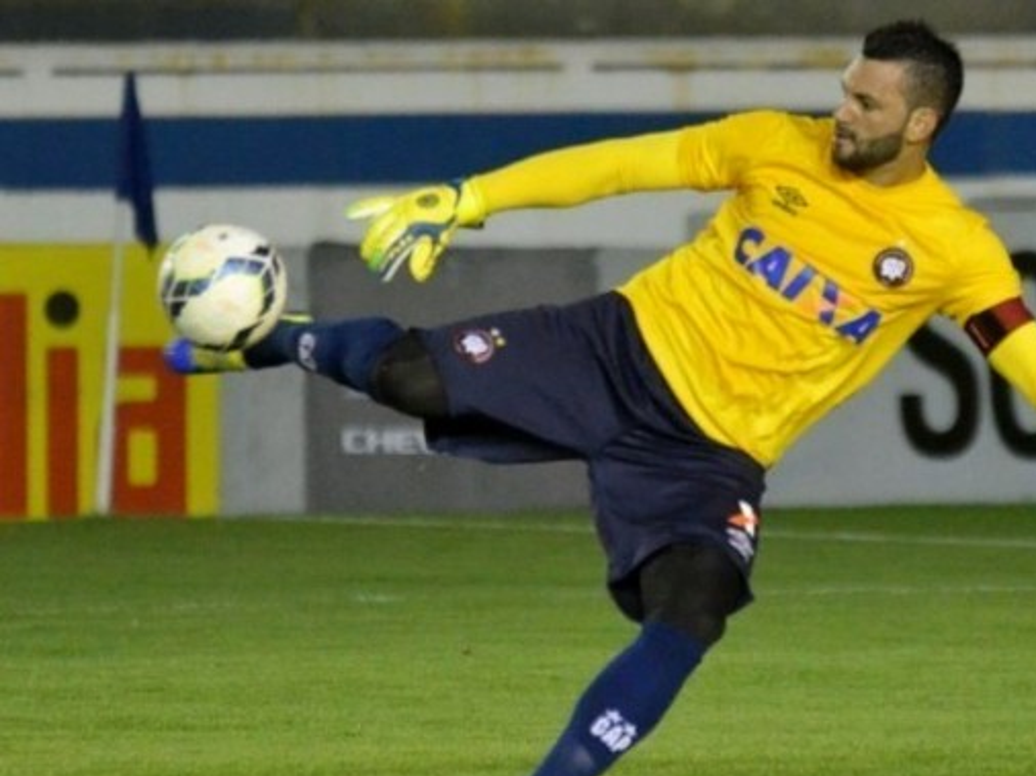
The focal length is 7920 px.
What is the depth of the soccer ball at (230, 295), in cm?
1776.6
